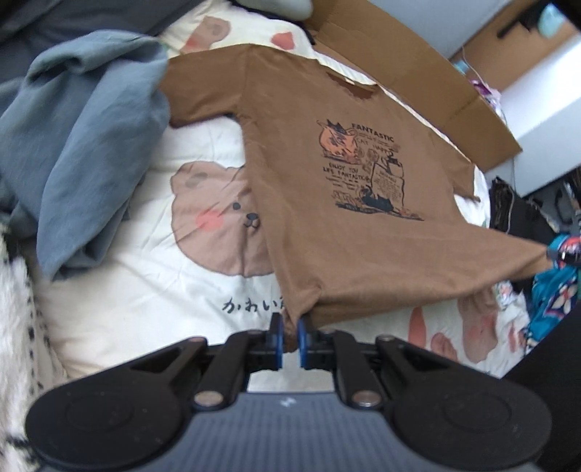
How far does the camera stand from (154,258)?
29.1cm

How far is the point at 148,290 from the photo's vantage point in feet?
0.91

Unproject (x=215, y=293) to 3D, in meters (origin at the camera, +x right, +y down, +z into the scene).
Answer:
(-0.085, 0.046, 0.308)

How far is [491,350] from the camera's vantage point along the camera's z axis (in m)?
0.48

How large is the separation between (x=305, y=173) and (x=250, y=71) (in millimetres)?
243

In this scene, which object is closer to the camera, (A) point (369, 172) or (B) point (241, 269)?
(B) point (241, 269)

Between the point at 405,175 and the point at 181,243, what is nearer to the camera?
the point at 181,243

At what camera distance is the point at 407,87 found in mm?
639

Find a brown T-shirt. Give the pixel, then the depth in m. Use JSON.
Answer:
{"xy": [327, 188], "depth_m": 0.413}

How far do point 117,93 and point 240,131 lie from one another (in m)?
0.22

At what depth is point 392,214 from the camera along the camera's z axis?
450 millimetres

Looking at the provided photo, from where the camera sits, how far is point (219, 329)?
297 millimetres

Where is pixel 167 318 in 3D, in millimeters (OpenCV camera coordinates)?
(-136, 72, 279)

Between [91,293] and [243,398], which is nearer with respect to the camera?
[243,398]

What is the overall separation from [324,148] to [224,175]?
19.2 cm

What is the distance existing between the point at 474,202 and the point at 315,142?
52.3cm

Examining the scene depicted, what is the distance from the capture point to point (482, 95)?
545mm

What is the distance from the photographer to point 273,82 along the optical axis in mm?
440
